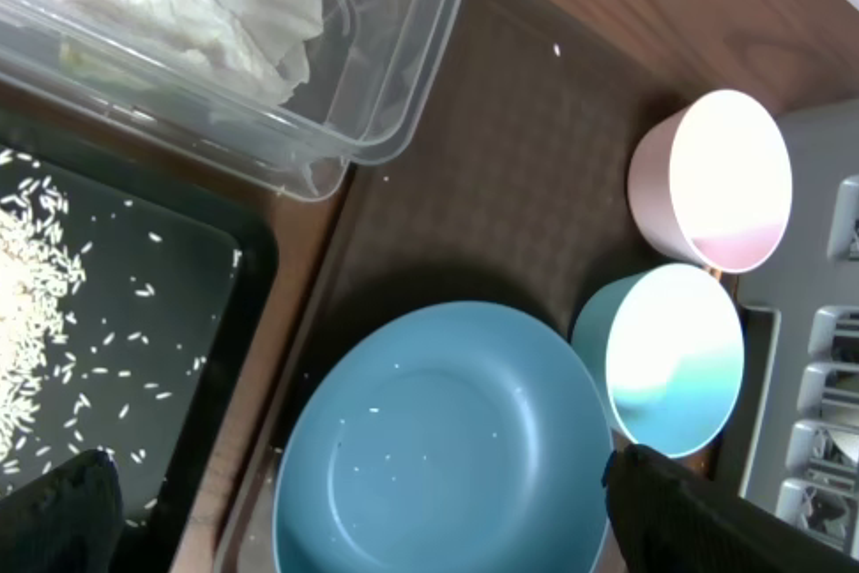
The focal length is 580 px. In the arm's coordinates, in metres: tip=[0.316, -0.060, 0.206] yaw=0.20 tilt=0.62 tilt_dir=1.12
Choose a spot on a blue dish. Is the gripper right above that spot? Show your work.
Blue dish: at (439, 490)
Where the gripper would land: (191, 350)
Gap right in the picture ≈ 0.141 m
Gap up in the picture ≈ -0.085 m
Picture right, in the arm's axes = (cos(yaw), sin(yaw)) = (cos(0.20), sin(0.20)) = (0.980, 0.199)
Picture up, in the arm's axes = (-sin(yaw), cos(yaw)) = (-0.199, 0.980)
Move = gap right × picture right + gap up × picture up = 0.141 × (0.980, 0.199) + (-0.085) × (-0.199, 0.980) = (0.155, -0.055) m
Target = tip + move = (0.316, -0.060) + (0.155, -0.055) = (0.471, -0.115) m
Distance to move = √(0.155² + (-0.055)²) = 0.164 m
Lined up (within 0.02 m)? 0.164 ≥ 0.02, so no
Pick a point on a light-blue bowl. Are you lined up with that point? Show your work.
Light-blue bowl: at (656, 336)
Where the gripper would land: (191, 350)
Gap right in the picture ≈ 0.307 m
Gap up in the picture ≈ 0.002 m
Picture right, in the arm's axes = (cos(yaw), sin(yaw)) = (cos(0.20), sin(0.20)) = (0.980, 0.199)
Picture up, in the arm's axes = (-sin(yaw), cos(yaw)) = (-0.199, 0.980)
Move = gap right × picture right + gap up × picture up = 0.307 × (0.980, 0.199) + 0.002 × (-0.199, 0.980) = (0.300, 0.063) m
Target = tip + move = (0.316, -0.060) + (0.300, 0.063) = (0.616, 0.003) m
Distance to move = √(0.300² + 0.063²) = 0.307 m
Lined up (within 0.02 m)? 0.307 ≥ 0.02, so no
